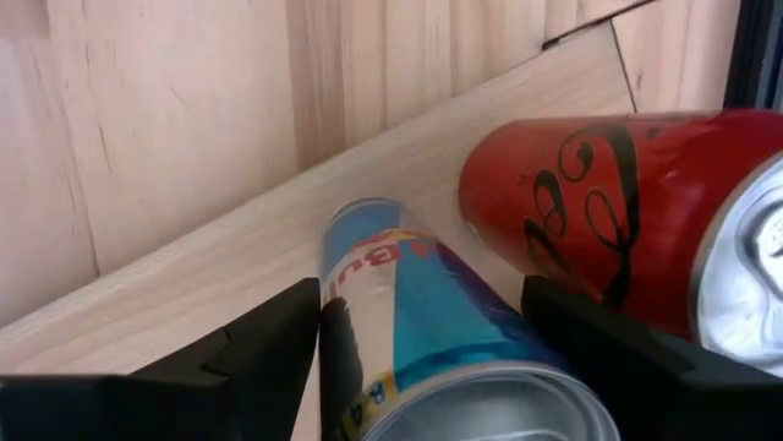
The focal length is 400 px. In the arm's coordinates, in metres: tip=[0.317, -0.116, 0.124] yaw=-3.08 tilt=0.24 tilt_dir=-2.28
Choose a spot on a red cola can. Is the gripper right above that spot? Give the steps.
Red cola can: pixel (600, 221)
Where the gripper would land: (427, 290)
Offset right in the image ≈ 0.038 m
Offset up in the image ≈ 0.021 m
Image right, in the arm's axes = (cos(yaw), sin(yaw)) = (cos(-3.08), sin(-3.08)) = (-0.998, -0.062)
Image up, in the arm's axes = (-sin(yaw), cos(yaw)) = (0.062, -0.998)
Move = offset right · image right + offset up · image up = 0.038 · (-0.998, -0.062) + 0.021 · (0.062, -0.998) = (-0.037, -0.023) m
Goal = tip + move = (0.317, -0.116) + (-0.037, -0.023) = (0.280, -0.139) m
Length of the move = √((-0.037)² + (-0.023)²) = 0.044 m
Lined up (within 0.02 m)? 0.044 ≥ 0.02, so no
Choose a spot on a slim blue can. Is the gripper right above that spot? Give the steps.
Slim blue can: pixel (428, 326)
Where the gripper would land: (427, 290)
Offset right in the image ≈ -0.009 m
Offset up in the image ≈ 0.006 m (measured in the arm's xy plane; from this camera angle, the point appears below the landing spot)
Image right, in the arm's axes = (cos(yaw), sin(yaw)) = (cos(-3.08), sin(-3.08)) = (-0.998, -0.062)
Image up, in the arm's axes = (-sin(yaw), cos(yaw)) = (0.062, -0.998)
Move = offset right · image right + offset up · image up = -0.009 · (-0.998, -0.062) + 0.006 · (0.062, -0.998) = (0.009, -0.005) m
Goal = tip + move = (0.317, -0.116) + (0.009, -0.005) = (0.326, -0.121) m
Length of the move = √(0.009² + (-0.005)²) = 0.010 m
Lined up (within 0.02 m)? 0.010 < 0.02, so yes
